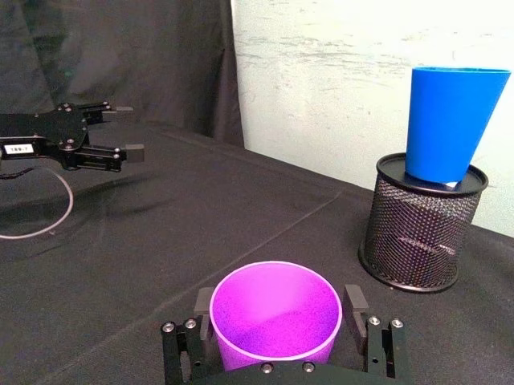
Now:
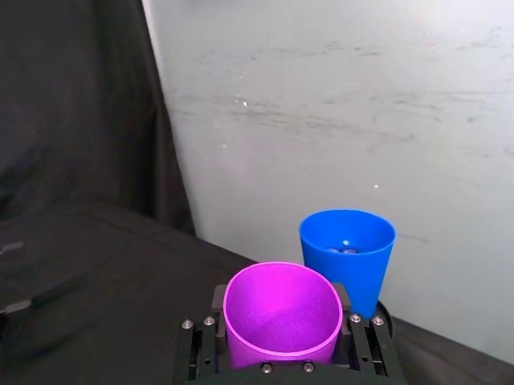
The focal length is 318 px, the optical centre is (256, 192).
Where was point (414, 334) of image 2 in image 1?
[484, 233]
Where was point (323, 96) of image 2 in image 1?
[400, 33]
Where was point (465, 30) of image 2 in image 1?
out of view
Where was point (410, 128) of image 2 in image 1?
[493, 63]
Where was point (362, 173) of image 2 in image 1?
hidden
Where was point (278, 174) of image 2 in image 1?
[339, 117]
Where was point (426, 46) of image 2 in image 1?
out of view
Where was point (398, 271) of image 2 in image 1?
hidden
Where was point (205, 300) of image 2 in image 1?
[276, 194]
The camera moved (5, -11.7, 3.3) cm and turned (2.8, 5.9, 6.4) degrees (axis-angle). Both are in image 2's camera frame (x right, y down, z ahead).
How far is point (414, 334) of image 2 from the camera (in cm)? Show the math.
Match in image 1: (484, 233)
Lens distortion: small
Without the rotation = (484, 233) rotated by (-2.8, -5.9, -6.4) degrees = (442, 223)
Shift in y = 223 − 334 = -111 px
Pixels from centre = 223 − 192 = 31 px
Depth = (focal length × move down − pixels from centre × move ahead) / shift = (318 × (-11.7) − 31 × 3.3) / (-111) = (-3720.6 − 102.3) / (-111) = -3822.9 / (-111) = 34.4 cm
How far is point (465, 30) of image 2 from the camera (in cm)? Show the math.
Match in image 1: out of view, so can't triangulate
Depth ≈ 43.5 cm
